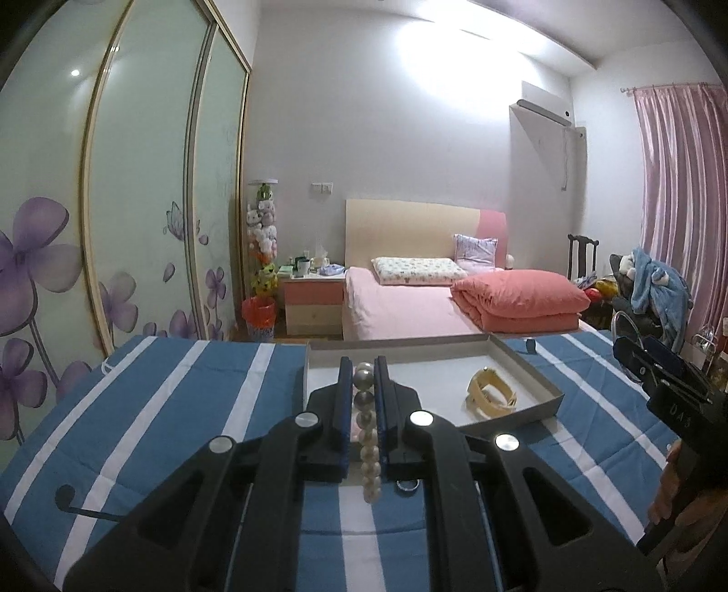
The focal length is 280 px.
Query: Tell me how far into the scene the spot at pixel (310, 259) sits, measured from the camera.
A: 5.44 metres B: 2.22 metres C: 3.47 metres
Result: B: 2.22 metres
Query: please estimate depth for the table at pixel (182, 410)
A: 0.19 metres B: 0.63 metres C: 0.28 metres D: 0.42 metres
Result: C: 0.28 metres
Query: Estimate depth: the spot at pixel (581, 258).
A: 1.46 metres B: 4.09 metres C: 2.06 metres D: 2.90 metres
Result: C: 2.06 metres
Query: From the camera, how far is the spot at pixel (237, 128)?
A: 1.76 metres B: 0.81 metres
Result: A: 1.76 metres
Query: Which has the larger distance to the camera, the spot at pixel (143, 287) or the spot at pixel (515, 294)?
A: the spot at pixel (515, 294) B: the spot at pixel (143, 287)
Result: A: the spot at pixel (515, 294)
